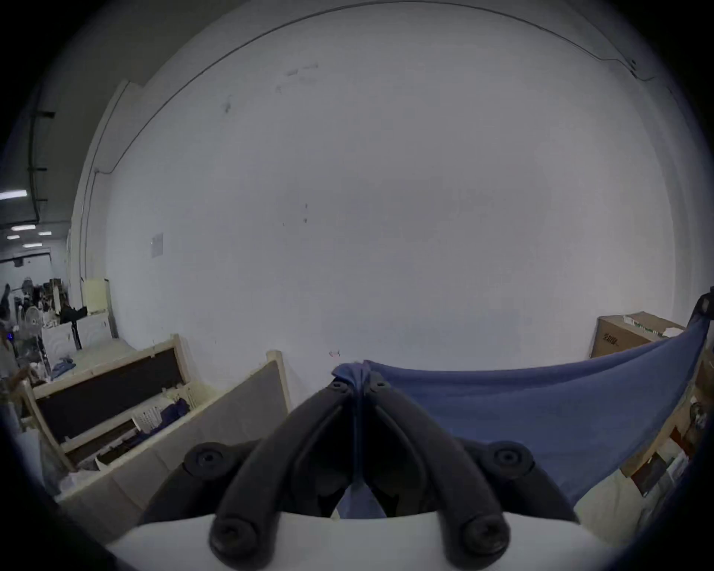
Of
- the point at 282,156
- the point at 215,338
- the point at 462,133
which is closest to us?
the point at 462,133

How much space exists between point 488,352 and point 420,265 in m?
0.436

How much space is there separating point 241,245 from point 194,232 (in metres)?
0.378

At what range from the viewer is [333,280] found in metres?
0.783

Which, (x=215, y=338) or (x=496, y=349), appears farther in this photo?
(x=215, y=338)

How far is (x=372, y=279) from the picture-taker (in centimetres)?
75.3

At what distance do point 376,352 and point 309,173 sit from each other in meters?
0.753

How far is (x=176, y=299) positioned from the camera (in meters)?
0.991

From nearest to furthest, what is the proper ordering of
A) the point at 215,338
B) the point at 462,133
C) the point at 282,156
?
the point at 462,133, the point at 282,156, the point at 215,338

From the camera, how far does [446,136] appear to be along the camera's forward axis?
2.027 ft

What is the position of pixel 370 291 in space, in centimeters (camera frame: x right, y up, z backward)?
(4.8, -1.8, -76.0)

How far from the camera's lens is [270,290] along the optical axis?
846 millimetres

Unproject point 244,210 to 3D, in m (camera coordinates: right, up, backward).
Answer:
(-0.507, 0.343, -0.827)

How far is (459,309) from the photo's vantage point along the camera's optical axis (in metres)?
0.701

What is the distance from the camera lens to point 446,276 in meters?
0.698

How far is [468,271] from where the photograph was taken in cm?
67.8

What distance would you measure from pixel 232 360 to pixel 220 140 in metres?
1.196

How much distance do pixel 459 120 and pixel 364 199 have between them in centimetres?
50.9

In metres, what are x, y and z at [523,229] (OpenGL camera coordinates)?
(0.608, 0.210, -0.606)

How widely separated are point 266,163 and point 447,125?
76.8 centimetres

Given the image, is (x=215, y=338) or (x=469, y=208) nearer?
(x=469, y=208)

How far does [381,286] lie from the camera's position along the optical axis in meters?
0.750

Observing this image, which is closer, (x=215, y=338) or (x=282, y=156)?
(x=282, y=156)
